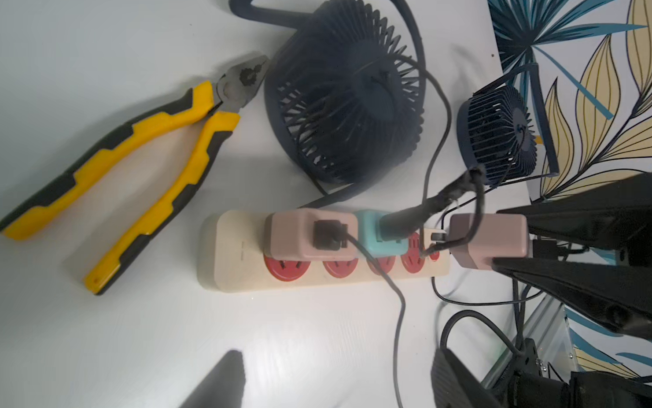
From the viewpoint of this shot, is pixel column 461, row 100 under 0.29 m away? True or false? -> false
From the viewpoint of this shot, is pixel column 102, row 254 under 0.3 m away? True or false? -> true
From the viewpoint of this shot, is pixel column 236, row 239 under 0.1 m away? True or false? -> false
From the viewpoint of this shot, is pixel column 3, row 260 under 0.3 m away? True or false? -> true
From the viewpoint of this shot, is pixel column 48, row 389 under 0.3 m away? True or false? -> true
